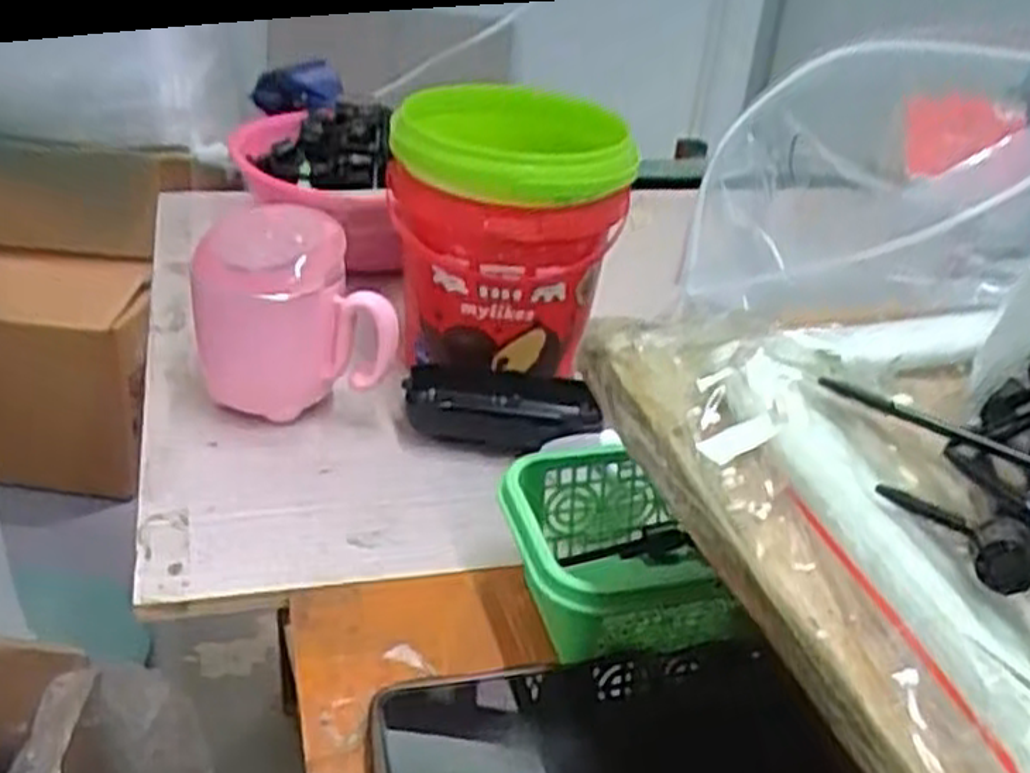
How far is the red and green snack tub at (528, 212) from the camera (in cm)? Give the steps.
Edges: (519, 85), (519, 373)
True span ≈ 16.5 cm
Span in pixels = 373 − 85 = 288 px
Focal length ≈ 1020 px
Depth = focal length × true span ÷ span in pixels = 1020 × 16.5 ÷ 288 = 58.4 cm
